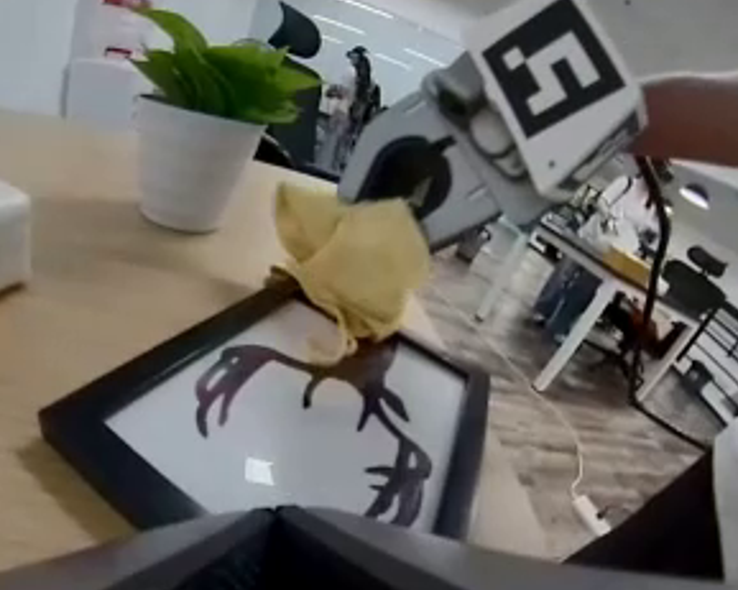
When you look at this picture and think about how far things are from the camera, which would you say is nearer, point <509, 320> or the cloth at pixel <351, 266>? Between point <509, 320> and the cloth at pixel <351, 266>, the one closer to the camera is the cloth at pixel <351, 266>.
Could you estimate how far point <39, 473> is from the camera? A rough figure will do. The estimated depth of point <39, 473> from the camera is 87mm.
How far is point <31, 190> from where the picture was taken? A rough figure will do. The scene depth at point <31, 190> is 250mm.
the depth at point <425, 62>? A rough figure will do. In this image, the depth of point <425, 62> is roughly 4670mm.
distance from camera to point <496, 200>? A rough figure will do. The distance between the lens and point <496, 200> is 218mm.
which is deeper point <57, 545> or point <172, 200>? Seen from the camera, of point <57, 545> and point <172, 200> the further one is point <172, 200>.
